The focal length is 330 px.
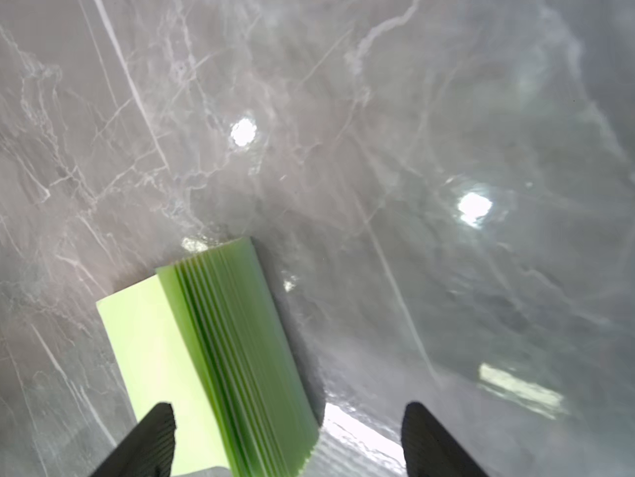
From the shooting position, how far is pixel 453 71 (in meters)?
0.108

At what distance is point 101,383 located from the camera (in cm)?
15.5

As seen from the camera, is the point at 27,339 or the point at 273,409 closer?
the point at 273,409

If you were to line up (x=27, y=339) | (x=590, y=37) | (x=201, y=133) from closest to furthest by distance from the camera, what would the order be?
(x=590, y=37), (x=201, y=133), (x=27, y=339)

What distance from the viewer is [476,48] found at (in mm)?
106

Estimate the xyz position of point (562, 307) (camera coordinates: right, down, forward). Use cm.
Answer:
(7.4, 1.9, 10.9)

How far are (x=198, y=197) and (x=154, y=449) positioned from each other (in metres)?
0.083

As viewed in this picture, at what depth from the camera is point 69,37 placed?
137 millimetres

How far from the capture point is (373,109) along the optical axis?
114mm

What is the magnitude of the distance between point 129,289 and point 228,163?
2.68 inches

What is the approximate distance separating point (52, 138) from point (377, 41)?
15.0 cm

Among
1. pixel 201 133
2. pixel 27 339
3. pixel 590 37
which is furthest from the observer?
pixel 27 339

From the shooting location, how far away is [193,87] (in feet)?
0.416

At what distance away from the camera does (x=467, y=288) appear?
0.375 feet

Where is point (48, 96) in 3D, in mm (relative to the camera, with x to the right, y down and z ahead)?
(-126, -62, 143)

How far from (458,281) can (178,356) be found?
0.108 meters

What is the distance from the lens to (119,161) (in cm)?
13.8

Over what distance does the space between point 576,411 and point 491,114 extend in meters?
0.090

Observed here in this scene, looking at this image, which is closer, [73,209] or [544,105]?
[544,105]

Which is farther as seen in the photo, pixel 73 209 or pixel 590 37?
pixel 73 209

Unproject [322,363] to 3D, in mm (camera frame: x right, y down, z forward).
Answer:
(1, 44, 128)

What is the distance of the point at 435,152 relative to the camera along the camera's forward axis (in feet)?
0.366

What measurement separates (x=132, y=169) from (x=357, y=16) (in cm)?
10.6
